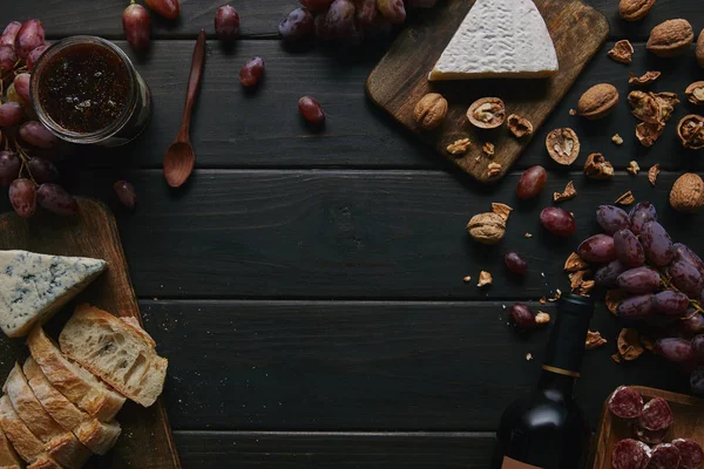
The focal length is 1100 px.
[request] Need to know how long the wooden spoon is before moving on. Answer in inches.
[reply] 5.4 in
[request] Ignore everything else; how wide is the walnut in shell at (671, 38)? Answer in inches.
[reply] 1.1 in
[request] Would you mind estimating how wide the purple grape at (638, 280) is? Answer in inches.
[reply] 0.8 in
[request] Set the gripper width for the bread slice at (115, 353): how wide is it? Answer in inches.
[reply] 2.1 in
